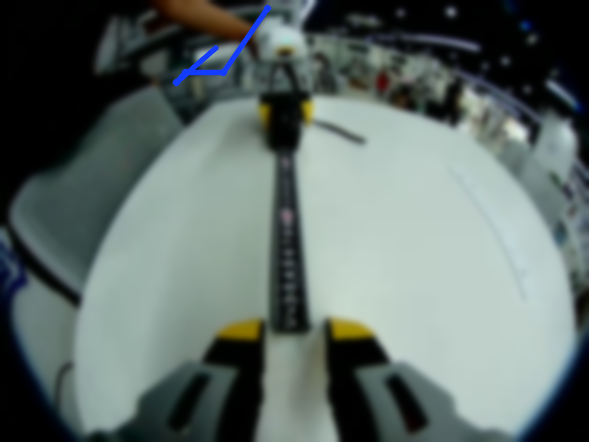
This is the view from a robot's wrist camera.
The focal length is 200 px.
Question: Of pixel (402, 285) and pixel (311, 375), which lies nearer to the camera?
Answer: Pixel (311, 375).

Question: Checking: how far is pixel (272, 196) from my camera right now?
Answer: About 216 millimetres.

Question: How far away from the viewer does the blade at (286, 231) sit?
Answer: About 168 millimetres.

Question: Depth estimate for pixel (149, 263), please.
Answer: About 152 millimetres.

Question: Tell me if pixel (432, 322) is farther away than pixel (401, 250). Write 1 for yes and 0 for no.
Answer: 0

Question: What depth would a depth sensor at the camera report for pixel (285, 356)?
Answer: About 114 millimetres.

